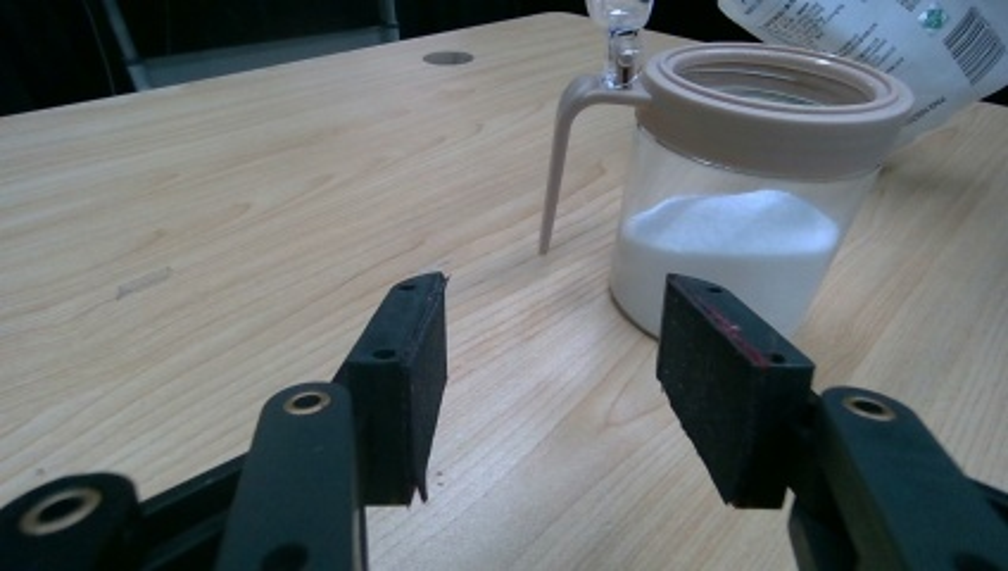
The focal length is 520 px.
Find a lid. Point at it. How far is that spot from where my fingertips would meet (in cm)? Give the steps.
Where the fingertips would meet: at (548, 320), depth ≈ 11.4 cm
Lid: at (778, 113), depth ≈ 13.9 cm
Forward = object depth - fingertip depth = 13.9 - 11.4 = 2.5 cm
Right of the fingertips ≈ 6.4 cm
Down from the fingertips ≈ -5.4 cm
Total distance = sqrt(forward^2 + right^2 + down^2) = sqrt(2.5^2 + 6.4^2 + (-5.4)^2) = 8.7 cm
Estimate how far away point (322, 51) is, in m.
1.594
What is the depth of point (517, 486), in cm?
15.3
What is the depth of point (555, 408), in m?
0.176
